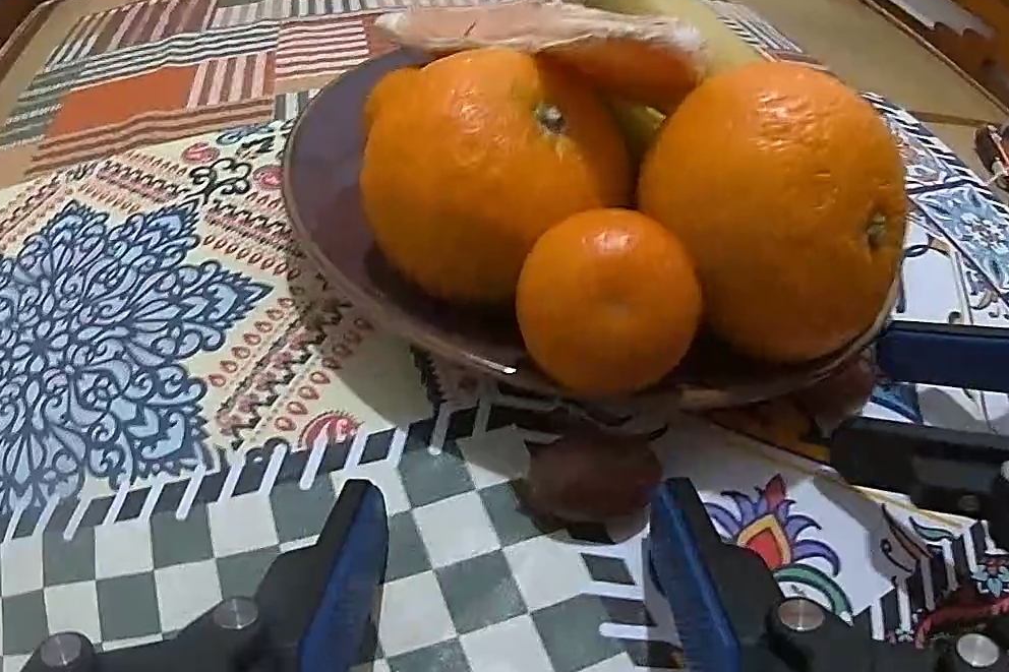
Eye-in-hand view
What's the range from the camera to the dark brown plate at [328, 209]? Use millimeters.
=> 159mm
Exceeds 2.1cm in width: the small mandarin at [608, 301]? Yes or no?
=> yes
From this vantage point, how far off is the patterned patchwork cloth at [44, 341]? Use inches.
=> 5.8in
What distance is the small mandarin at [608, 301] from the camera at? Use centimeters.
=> 10.5cm
